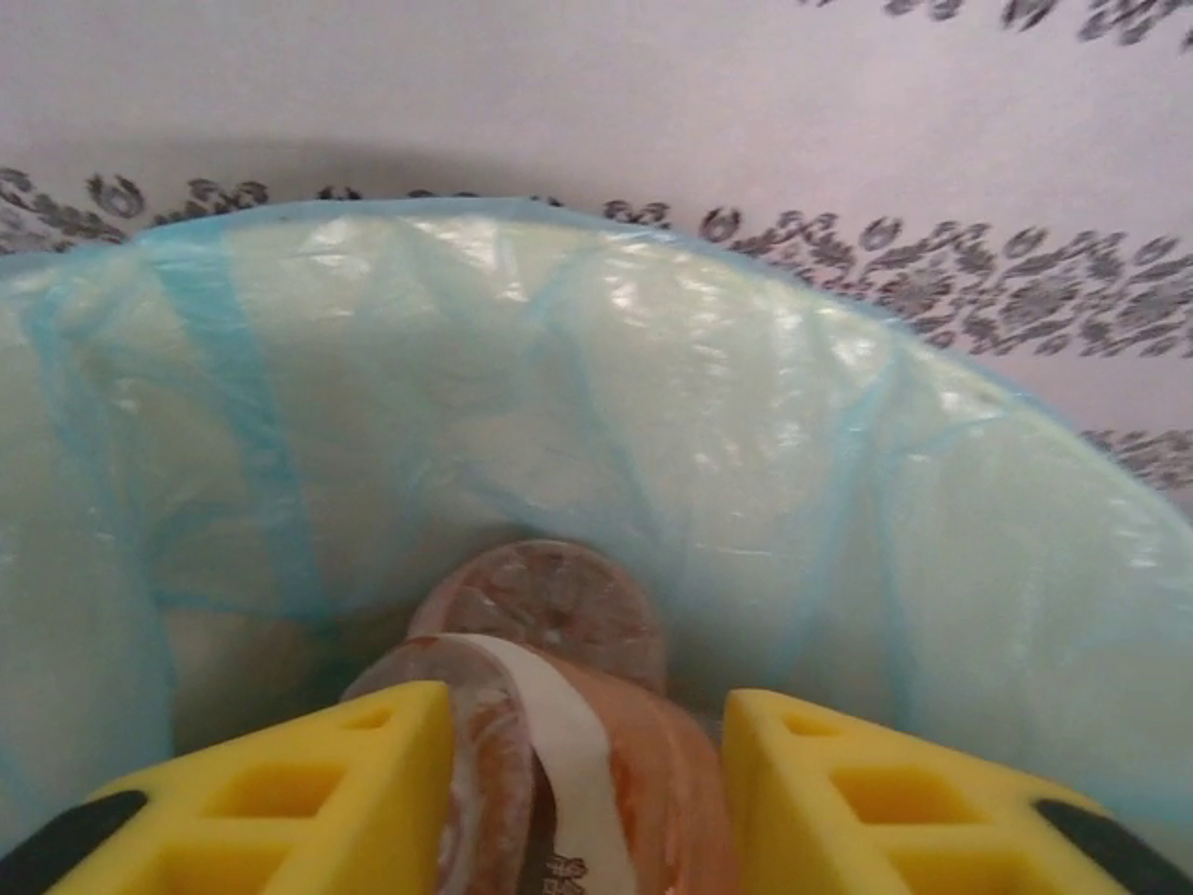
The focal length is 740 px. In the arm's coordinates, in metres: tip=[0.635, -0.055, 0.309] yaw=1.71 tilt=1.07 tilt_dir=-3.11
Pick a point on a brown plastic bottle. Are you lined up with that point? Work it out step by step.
Brown plastic bottle: at (560, 616)
Going straight down, the gripper lands at: (565, 753)
Error right in the image ≈ 0.006 m
Error up in the image ≈ 0.040 m
Image right, in the arm's axes = (cos(yaw), sin(yaw)) = (cos(1.71), sin(1.71)) = (-0.139, 0.990)
Image up, in the arm's axes = (-sin(yaw), cos(yaw)) = (-0.990, -0.139)
Move = error right * image right + error up * image up = 0.006 * (-0.139, 0.990) + 0.040 * (-0.990, -0.139) = (-0.040, 0.000) m
Goal = tip + move = (0.635, -0.055) + (-0.040, 0.000) = (0.595, -0.055) m
Length of the move = sqrt((-0.040)^2 + 0.000^2) = 0.040 m
Lined up (within 0.02 m)? 0.040 >= 0.02, so no
